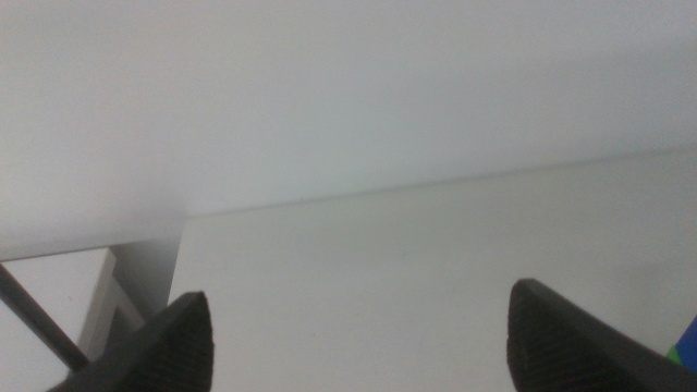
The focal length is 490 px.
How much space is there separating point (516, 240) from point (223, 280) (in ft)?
1.210

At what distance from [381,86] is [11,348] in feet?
1.773

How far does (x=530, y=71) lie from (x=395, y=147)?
186 millimetres

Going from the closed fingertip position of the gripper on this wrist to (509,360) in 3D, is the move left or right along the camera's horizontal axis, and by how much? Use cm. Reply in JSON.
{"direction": "right", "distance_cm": 3.4}

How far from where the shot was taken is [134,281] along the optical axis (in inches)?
31.35

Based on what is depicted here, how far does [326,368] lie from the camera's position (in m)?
0.518

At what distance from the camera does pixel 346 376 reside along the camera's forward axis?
0.509 meters

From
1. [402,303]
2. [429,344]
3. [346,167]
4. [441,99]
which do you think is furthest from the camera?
[346,167]

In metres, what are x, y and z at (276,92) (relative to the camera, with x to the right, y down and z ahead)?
(-0.091, -0.125, 0.580)

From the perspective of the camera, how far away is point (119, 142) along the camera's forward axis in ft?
2.009

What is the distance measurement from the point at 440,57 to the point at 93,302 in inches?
20.58

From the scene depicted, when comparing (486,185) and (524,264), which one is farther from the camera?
(486,185)

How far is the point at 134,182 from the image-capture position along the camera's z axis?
25.91 inches

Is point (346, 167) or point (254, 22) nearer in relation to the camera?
point (254, 22)

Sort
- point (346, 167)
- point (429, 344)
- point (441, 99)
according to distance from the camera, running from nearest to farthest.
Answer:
point (429, 344) < point (441, 99) < point (346, 167)

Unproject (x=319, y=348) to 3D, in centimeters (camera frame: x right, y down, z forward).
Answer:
(-3.7, 16.3, 53.5)

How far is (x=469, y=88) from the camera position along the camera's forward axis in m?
0.595

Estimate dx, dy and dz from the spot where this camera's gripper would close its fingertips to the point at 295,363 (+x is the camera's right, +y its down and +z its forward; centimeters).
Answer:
(-6.6, 14.7, 40.8)

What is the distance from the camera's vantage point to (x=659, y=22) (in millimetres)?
554

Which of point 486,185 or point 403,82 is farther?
point 486,185

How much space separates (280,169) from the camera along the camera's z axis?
2.163ft

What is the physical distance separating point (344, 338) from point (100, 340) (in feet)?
1.039

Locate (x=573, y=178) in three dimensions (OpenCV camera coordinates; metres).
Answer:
(0.297, -0.028, 0.670)

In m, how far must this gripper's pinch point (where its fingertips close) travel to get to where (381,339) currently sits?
0.433

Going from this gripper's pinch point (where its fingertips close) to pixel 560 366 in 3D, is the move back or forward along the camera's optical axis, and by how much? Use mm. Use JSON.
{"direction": "back", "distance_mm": 25}

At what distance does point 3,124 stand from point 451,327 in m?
0.569

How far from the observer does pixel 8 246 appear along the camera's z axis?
0.724 meters
